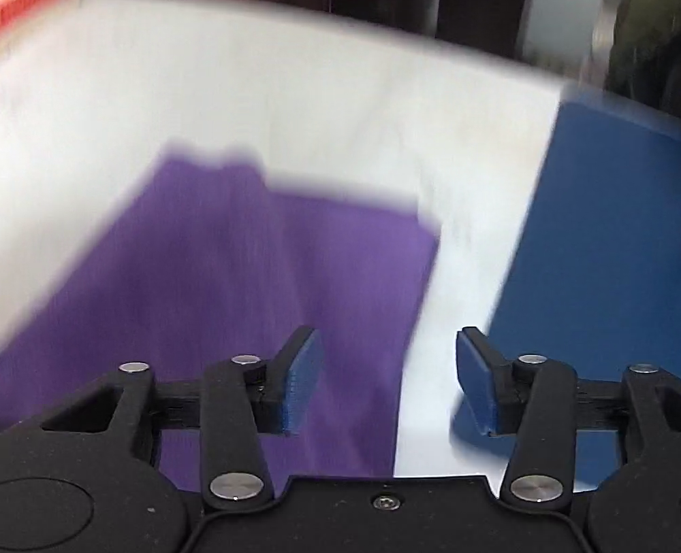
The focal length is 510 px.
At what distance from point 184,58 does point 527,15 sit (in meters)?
1.53

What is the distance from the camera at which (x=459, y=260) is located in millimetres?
368

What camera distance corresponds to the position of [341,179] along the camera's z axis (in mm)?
419

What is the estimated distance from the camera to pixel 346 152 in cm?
43.8

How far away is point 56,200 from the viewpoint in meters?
0.42

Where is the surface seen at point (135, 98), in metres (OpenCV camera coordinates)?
(-0.228, -0.187, 0.503)

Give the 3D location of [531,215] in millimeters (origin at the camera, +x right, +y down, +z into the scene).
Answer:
(153, -47, 389)

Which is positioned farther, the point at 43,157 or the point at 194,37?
the point at 194,37

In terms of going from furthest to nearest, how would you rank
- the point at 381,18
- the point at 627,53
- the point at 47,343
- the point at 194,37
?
the point at 381,18 → the point at 627,53 → the point at 194,37 → the point at 47,343

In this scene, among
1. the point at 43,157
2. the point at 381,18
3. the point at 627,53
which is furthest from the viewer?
the point at 381,18

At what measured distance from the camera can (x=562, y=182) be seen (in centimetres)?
40.9

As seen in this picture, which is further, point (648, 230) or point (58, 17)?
point (58, 17)

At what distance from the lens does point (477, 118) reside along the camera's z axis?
459 mm

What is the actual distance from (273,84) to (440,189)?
0.726 ft

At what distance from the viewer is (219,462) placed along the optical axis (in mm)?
66

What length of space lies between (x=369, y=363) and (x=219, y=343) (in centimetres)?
9.7

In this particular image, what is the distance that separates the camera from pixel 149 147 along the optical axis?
17.89 inches

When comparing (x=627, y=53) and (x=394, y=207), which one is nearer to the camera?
(x=394, y=207)

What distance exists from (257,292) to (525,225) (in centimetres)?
21.1

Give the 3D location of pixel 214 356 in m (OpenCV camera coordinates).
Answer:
(-0.081, 0.052, 0.318)

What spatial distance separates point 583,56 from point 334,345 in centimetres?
190.3

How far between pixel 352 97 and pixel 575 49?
1676 millimetres

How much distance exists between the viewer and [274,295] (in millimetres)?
343
